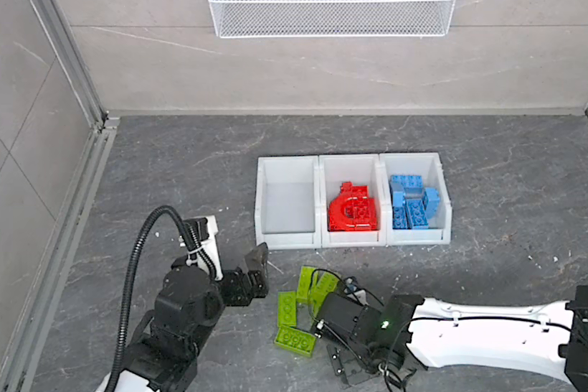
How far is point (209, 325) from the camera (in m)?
0.67
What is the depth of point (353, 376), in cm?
75.5
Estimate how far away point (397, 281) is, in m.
0.96
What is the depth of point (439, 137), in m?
1.20
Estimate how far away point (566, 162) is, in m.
1.15
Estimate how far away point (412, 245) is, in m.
1.00
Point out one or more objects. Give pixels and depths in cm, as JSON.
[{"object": "blue lego in bin", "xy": [401, 217], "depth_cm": 102.1}, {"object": "green lego brick", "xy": [293, 338], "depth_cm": 87.2}, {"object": "red arch lego", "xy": [352, 208], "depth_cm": 101.5}]
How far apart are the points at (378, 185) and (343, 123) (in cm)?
25.9
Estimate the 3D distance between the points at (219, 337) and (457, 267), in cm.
45.1
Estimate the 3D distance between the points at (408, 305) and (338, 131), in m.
0.63
